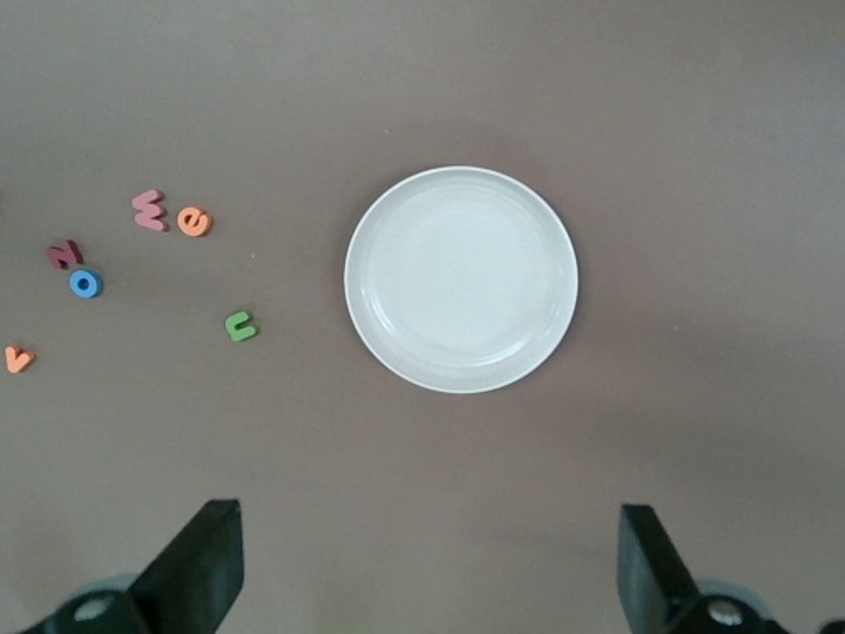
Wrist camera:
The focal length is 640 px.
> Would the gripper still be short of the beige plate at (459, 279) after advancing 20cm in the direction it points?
yep
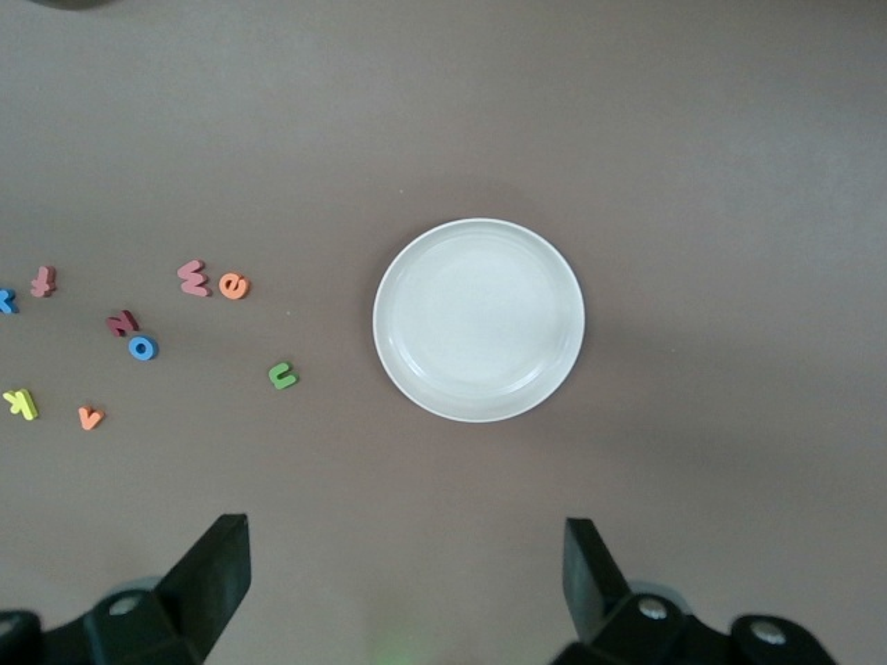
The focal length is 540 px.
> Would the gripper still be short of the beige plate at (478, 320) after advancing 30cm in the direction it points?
yep
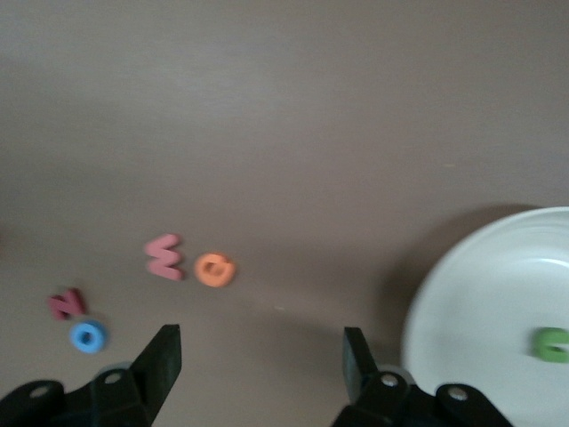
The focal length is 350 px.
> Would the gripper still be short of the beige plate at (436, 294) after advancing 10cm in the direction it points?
nope
